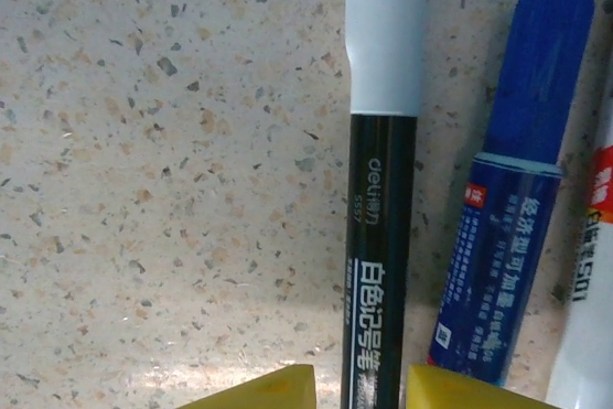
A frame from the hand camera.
**Question:** Which of the black pen at pixel column 375, row 289 or the blue pen at pixel column 502, row 256 would a right-to-left scan of the image pass over second?
[A] the black pen [B] the blue pen
**Answer:** A

**Question:** If this photo is mirrored horizontally, which side of the blue pen at pixel column 502, row 256 will the black pen at pixel column 375, row 289 be on, right or left?
[A] left [B] right
**Answer:** B

